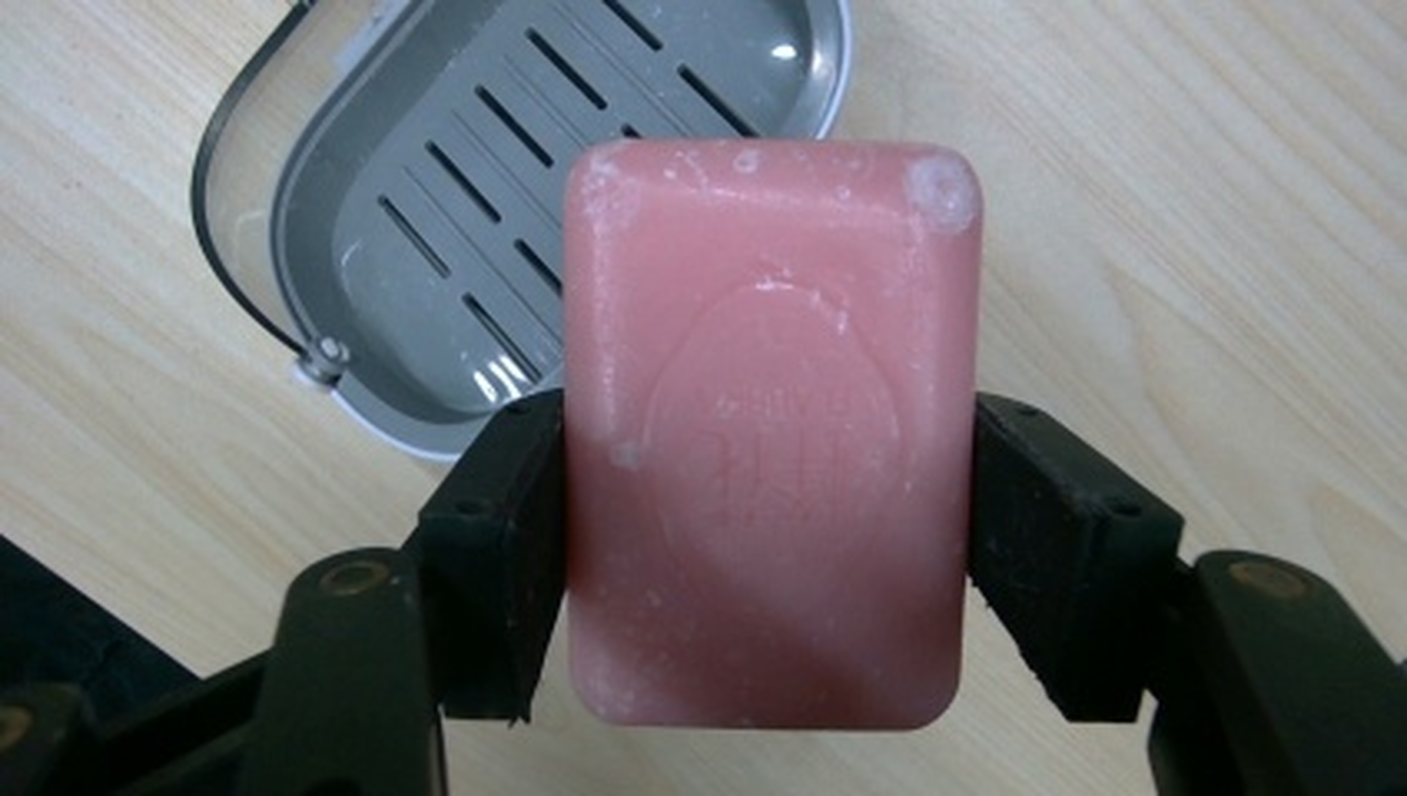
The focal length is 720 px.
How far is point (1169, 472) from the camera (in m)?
0.196
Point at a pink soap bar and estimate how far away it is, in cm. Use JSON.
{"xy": [774, 257], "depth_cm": 8.1}
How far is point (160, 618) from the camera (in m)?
0.210
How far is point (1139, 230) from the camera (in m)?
0.184
